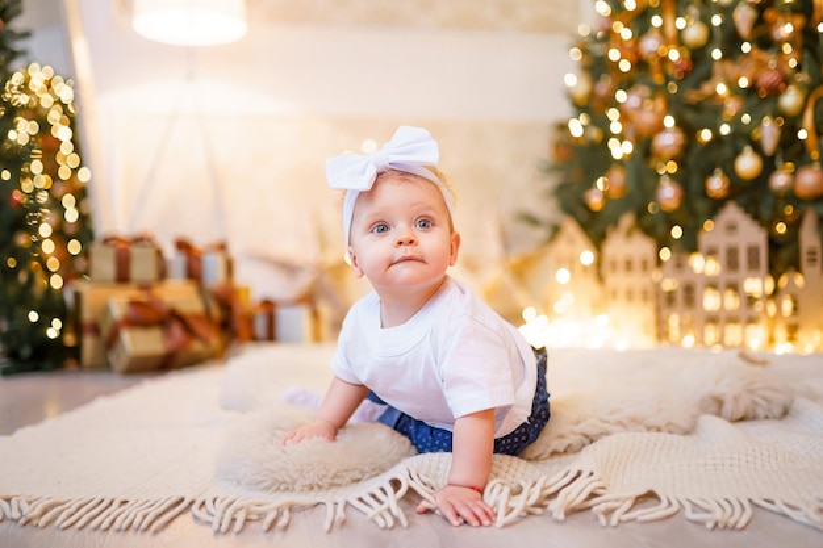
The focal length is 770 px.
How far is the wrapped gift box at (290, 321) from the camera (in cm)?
288.3
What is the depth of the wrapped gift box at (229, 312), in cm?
277.0
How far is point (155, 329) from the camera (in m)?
2.41
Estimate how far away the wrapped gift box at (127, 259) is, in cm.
250.4
